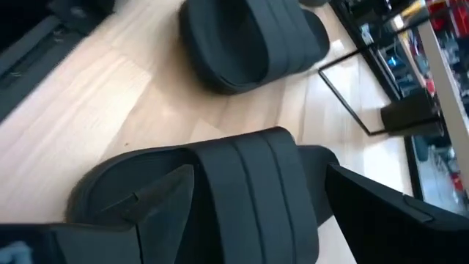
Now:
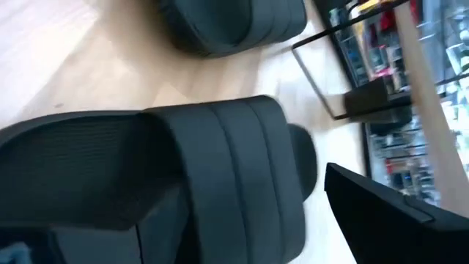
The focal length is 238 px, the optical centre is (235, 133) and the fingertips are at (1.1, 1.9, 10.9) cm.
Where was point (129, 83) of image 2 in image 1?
[173, 123]
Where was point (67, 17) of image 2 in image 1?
[131, 81]
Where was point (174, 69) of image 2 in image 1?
[207, 107]
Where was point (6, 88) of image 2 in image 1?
[96, 137]
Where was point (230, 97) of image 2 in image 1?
[253, 128]
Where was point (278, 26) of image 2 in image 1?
[294, 62]
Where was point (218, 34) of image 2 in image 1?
[241, 76]
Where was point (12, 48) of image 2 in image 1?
[100, 110]
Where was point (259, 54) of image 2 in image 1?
[283, 83]
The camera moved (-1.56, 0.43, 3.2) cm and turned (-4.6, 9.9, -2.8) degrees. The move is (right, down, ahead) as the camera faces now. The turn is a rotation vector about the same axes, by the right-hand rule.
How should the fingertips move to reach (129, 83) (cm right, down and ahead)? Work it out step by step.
In image 1: (173, 123)
Lens distortion: small
Without the rotation = (173, 123) rotated by (4.6, -9.9, 2.8) degrees = (127, 98)
Disparity in y = 98 - 83 = 15 px
Pixels from centre = 98 - 133 = -35 px
Depth = (focal length * move down - pixels from centre * move ahead) / disparity = (238 * 0.43 - (-35) * 3.2) / 15 = (102.34 - (-112)) / 15 = 214.34 / 15 = 14.3 cm
Right of the camera = (x - centre x) * depth / focal length = (129 - 235) * 14.3 / 238 = -6.4 cm
Down from the camera = (y - centre y) * depth / focal length = (83 - 133) * 14.3 / 238 = -3.0 cm
From the fingertips = (right, down, depth) - fingertips = (-6.4, -3.0, 14.3) - (1.1, 1.9, 10.9) = (-7.5, -4.9, 3.4) cm
Would the fingertips close on that exact spot? no
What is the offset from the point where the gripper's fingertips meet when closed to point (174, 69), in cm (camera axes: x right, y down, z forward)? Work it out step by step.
In image 1: (207, 107)
Lens distortion: small
Without the rotation = (207, 107) rotated by (4.6, -9.9, 2.8) degrees = (165, 84)
Disparity in y = 84 - 69 = 15 px
Pixels from centre = 84 - 133 = -49 px
Depth = (focal length * move down - pixels from centre * move ahead) / disparity = (238 * 0.43 - (-49) * 3.2) / 15 = (102.34 - (-156.8)) / 15 = 259.14 / 15 = 17.3 cm
Right of the camera = (x - centre x) * depth / focal length = (174 - 235) * 17.3 / 238 = -4.4 cm
Down from the camera = (y - centre y) * depth / focal length = (69 - 133) * 17.3 / 238 = -4.7 cm
From the fingertips = (right, down, depth) - fingertips = (-4.4, -4.7, 17.3) - (1.1, 1.9, 10.9) = (-5.5, -6.6, 6.4) cm
Would the fingertips close on that exact spot? no
